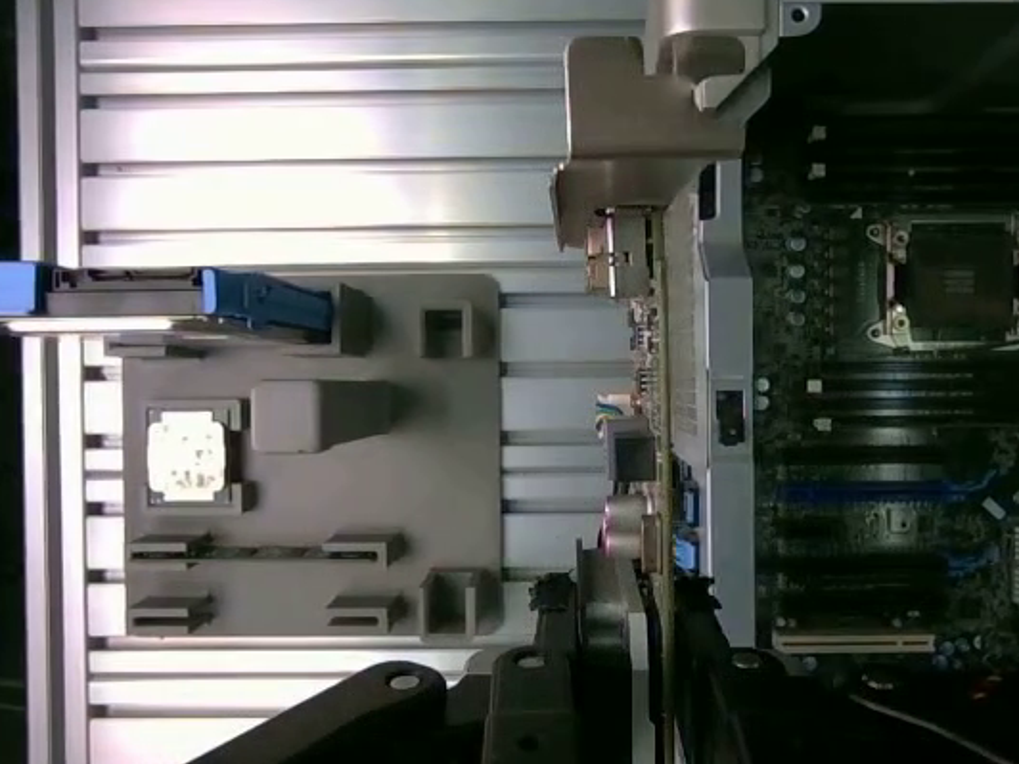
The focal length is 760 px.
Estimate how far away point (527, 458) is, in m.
0.44
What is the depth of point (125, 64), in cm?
43.9
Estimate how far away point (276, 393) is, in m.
0.29
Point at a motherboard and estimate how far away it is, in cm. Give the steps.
Pixel: (977, 364)
Opposite edges: (970, 119), (970, 667)
Span in the image = 667 - 119 = 548 px
Real span ≈ 30.4 cm
Depth = focal length * real span / span in the image = 760 * 30.4 / 548 = 42.2 cm
